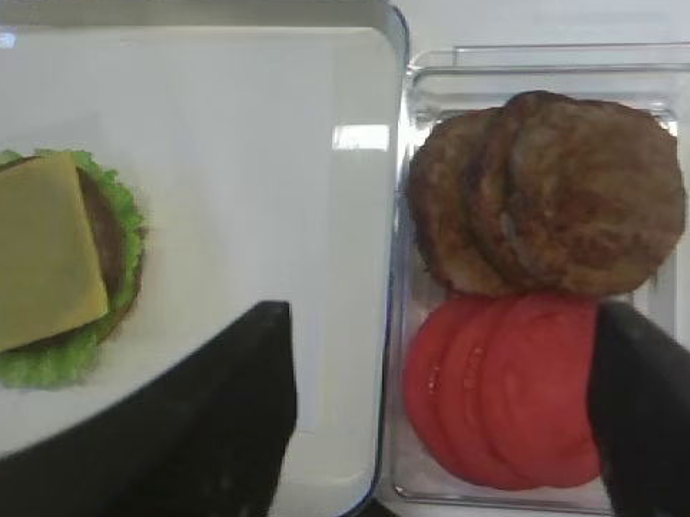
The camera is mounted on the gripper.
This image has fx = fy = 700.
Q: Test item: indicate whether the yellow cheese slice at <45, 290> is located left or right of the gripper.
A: left
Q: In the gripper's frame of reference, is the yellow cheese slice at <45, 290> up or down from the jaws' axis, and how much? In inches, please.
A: down 3.4
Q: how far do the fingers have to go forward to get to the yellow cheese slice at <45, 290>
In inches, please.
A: 7.3
